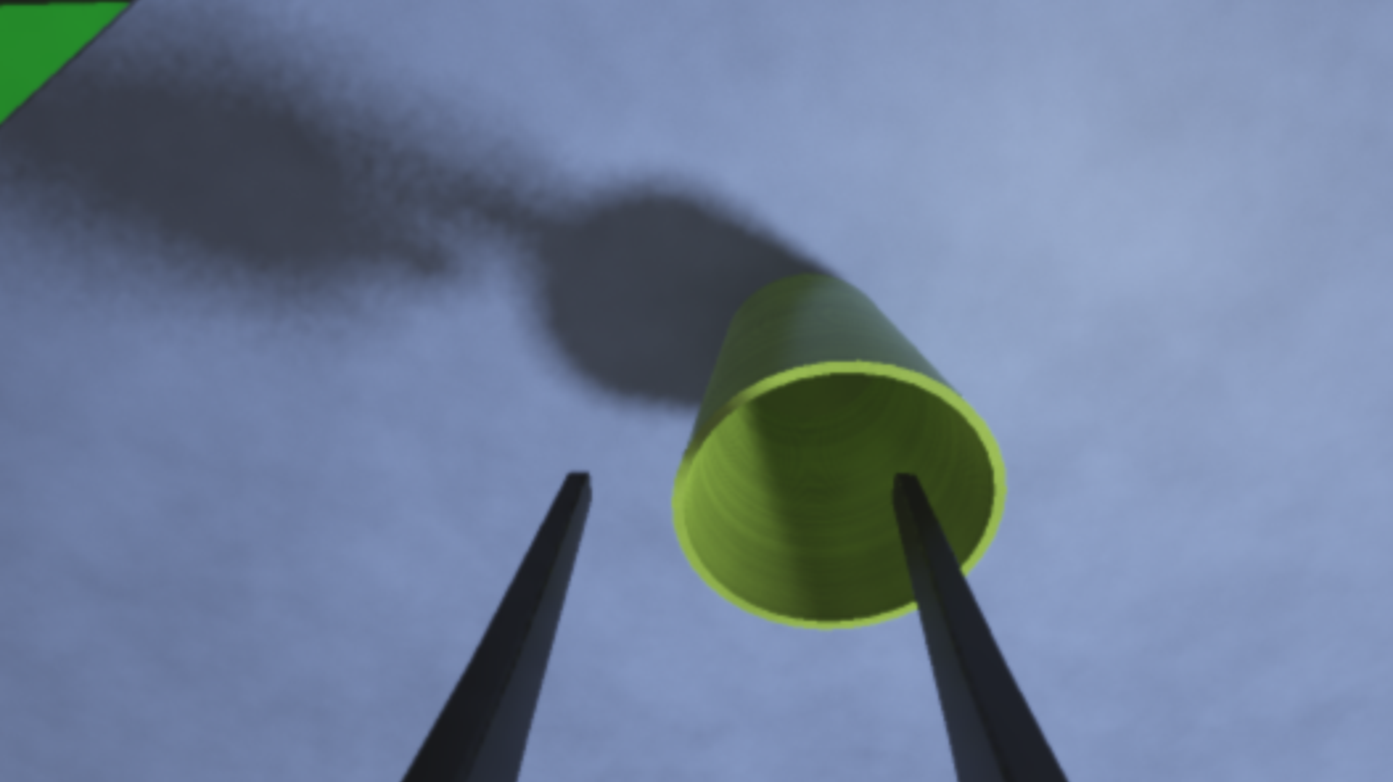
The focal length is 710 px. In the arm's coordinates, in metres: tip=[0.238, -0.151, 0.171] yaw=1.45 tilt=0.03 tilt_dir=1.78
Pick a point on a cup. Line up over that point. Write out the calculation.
Cup: at (826, 461)
Where the gripper would land: (738, 330)
Offset right in the picture: about 0.030 m
Offset up in the picture: about -0.041 m
Picture right, in the arm's axes = (cos(yaw), sin(yaw)) = (cos(1.45), sin(1.45)) = (0.121, 0.993)
Picture up, in the arm's axes = (-sin(yaw), cos(yaw)) = (-0.993, 0.121)
Move = offset right * picture right + offset up * picture up = 0.030 * (0.121, 0.993) + (-0.041) * (-0.993, 0.121) = (0.044, 0.025) m
New position = tip + move = (0.238, -0.151) + (0.044, 0.025) = (0.282, -0.126) m
Distance to move = sqrt(0.044^2 + 0.025^2) = 0.051 m
Already lined up (within 0.02 m)? 0.051 >= 0.02, so no
